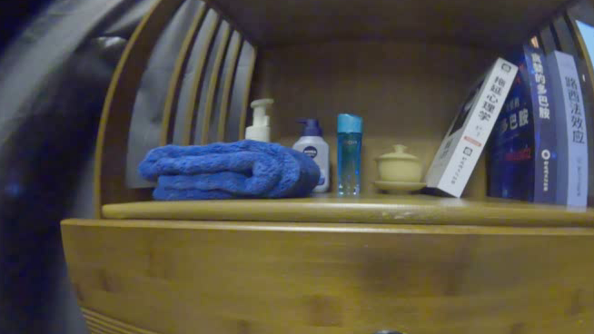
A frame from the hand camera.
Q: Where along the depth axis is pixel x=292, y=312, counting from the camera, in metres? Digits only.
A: 0.146
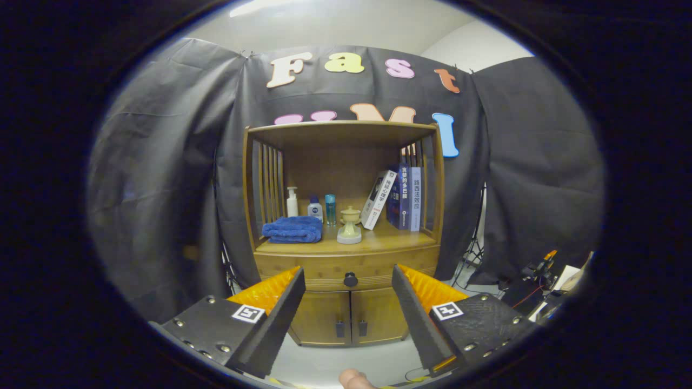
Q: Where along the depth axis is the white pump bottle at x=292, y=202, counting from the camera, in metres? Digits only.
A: 0.711
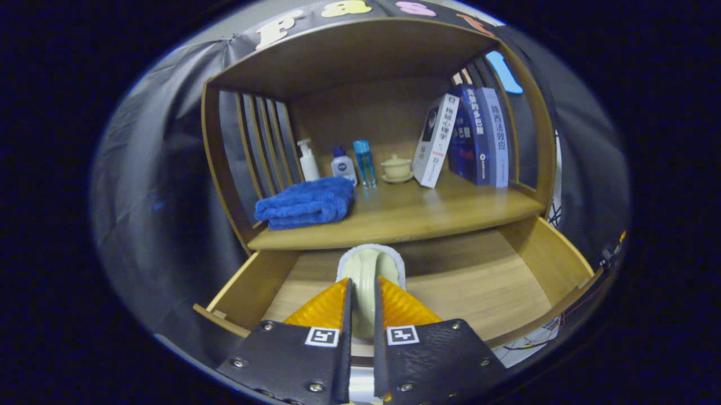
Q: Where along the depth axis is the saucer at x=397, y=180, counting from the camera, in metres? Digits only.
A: 0.457
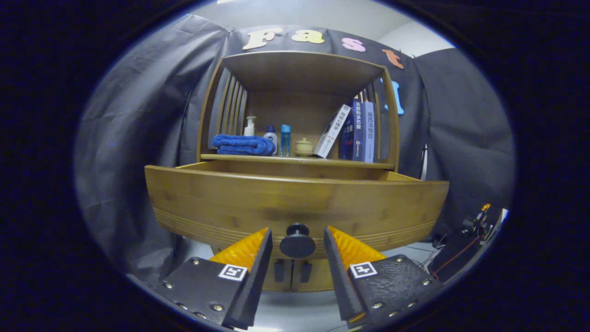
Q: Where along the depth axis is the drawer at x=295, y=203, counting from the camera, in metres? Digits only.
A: 0.167
